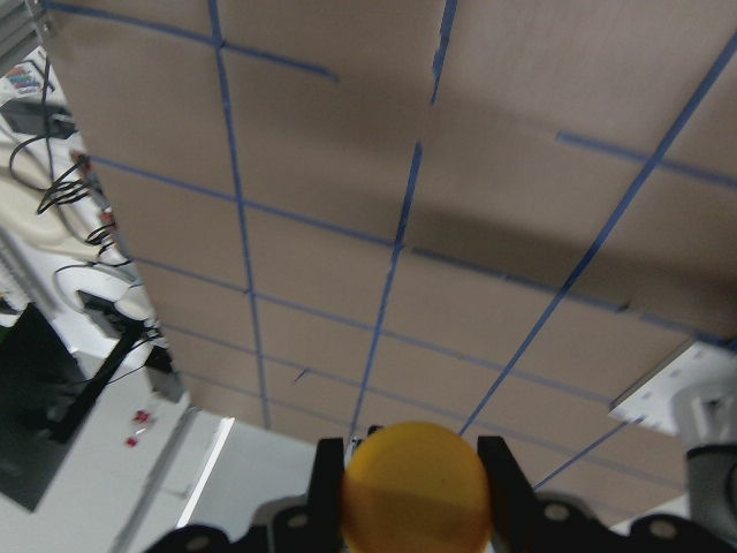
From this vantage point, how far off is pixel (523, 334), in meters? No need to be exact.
around 0.85 m
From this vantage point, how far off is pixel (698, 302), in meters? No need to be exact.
around 0.69 m
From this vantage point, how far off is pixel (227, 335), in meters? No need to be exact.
around 1.15 m
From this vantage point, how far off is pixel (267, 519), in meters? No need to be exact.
around 0.11 m
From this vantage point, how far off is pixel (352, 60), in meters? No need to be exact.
around 0.55 m
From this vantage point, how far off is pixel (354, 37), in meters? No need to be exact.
around 0.53 m
